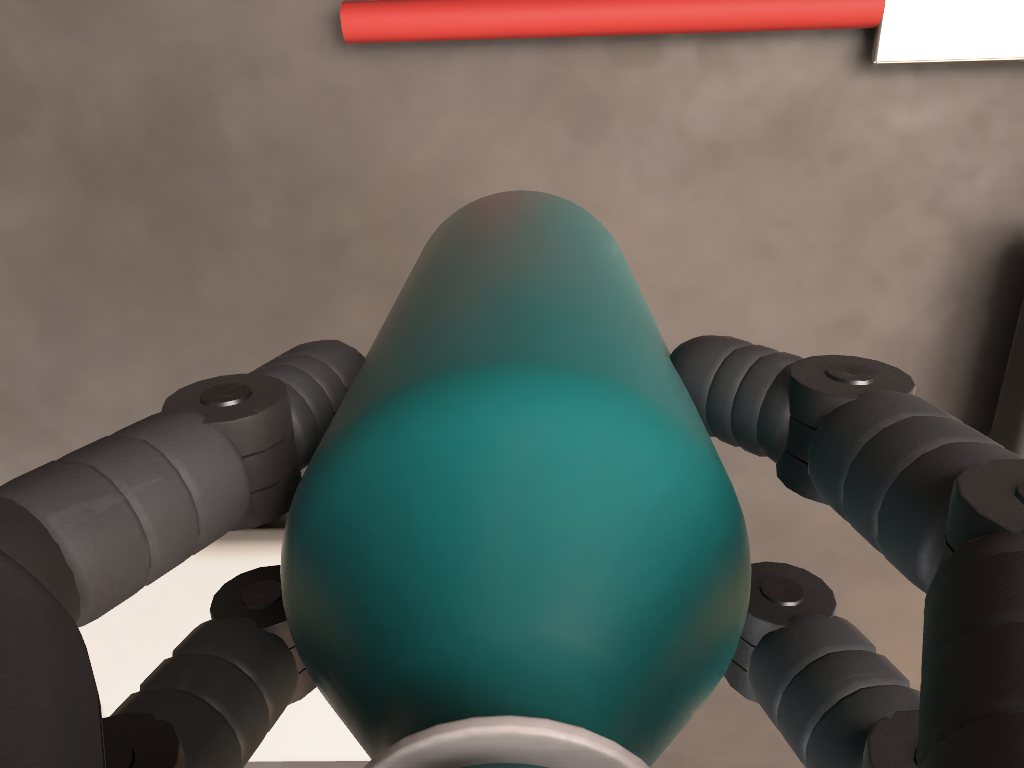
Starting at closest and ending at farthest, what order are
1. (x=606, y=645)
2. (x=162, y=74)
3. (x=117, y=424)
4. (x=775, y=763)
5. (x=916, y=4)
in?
(x=606, y=645)
(x=916, y=4)
(x=162, y=74)
(x=117, y=424)
(x=775, y=763)

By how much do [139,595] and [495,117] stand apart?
0.996ft

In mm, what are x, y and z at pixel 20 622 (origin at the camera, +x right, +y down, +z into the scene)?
(-40, 19, 63)

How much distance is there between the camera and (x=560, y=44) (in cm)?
33.3

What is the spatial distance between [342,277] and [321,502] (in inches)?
11.93

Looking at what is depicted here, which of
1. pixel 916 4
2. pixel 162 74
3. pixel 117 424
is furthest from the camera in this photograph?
pixel 117 424

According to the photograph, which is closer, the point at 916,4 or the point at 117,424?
the point at 916,4

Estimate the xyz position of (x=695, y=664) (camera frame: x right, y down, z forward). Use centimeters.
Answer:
(1.9, 3.0, 8.2)

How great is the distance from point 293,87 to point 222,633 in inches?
11.35

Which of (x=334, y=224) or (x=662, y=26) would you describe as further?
(x=334, y=224)

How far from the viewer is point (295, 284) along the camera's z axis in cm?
37.8

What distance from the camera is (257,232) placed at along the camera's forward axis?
0.368m

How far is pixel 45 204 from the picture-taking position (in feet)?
1.197

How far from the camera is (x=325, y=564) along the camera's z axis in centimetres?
8.4

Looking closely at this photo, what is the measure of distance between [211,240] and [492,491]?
334 mm

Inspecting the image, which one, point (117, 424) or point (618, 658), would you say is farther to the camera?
point (117, 424)

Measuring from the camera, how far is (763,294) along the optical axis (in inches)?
14.80

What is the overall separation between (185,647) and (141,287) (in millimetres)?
311

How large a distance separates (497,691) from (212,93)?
0.344 m

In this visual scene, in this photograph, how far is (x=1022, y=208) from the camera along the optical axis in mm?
357

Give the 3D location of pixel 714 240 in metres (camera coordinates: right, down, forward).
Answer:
(0.096, -0.068, 0.366)

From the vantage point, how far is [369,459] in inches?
3.32

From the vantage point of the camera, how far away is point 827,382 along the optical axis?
10.3 cm
